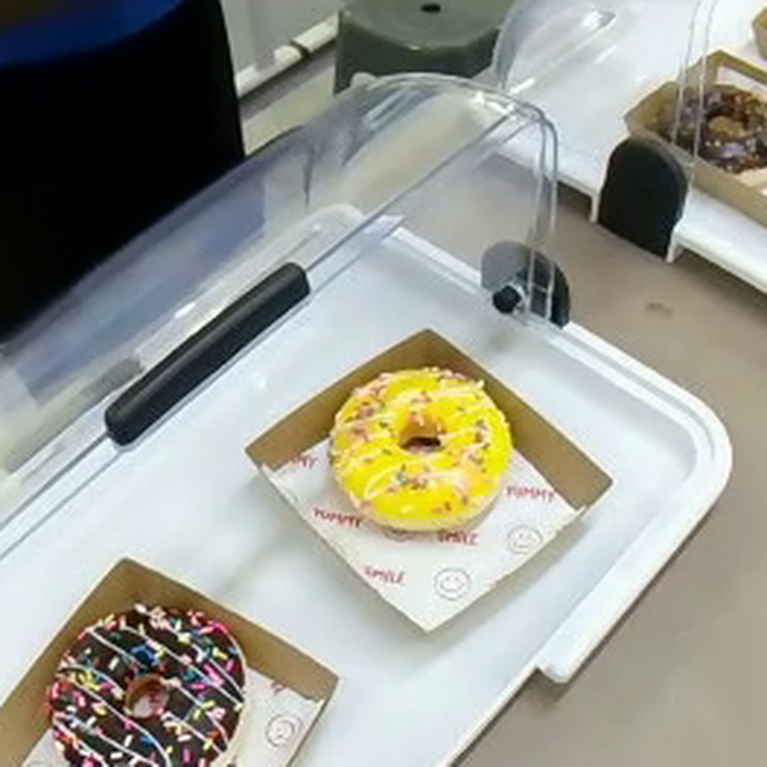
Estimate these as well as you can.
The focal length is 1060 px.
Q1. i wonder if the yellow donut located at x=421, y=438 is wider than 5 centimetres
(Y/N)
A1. Y.

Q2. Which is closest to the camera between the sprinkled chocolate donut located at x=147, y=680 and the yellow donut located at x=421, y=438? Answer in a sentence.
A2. Of the two, the sprinkled chocolate donut located at x=147, y=680 and the yellow donut located at x=421, y=438, the one nearest the camera is the sprinkled chocolate donut.

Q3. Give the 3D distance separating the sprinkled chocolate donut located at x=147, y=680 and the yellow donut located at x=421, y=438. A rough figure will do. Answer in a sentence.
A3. distance from the sprinkled chocolate donut located at x=147, y=680 to the yellow donut located at x=421, y=438 is roughly 19 centimetres

